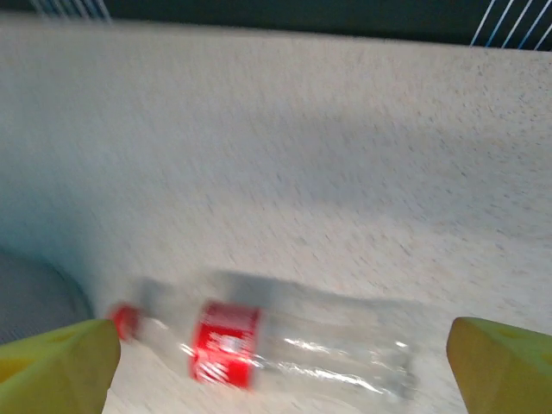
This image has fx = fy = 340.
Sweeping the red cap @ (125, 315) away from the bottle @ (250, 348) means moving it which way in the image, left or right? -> Left
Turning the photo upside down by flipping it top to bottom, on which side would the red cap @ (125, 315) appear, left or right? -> Left
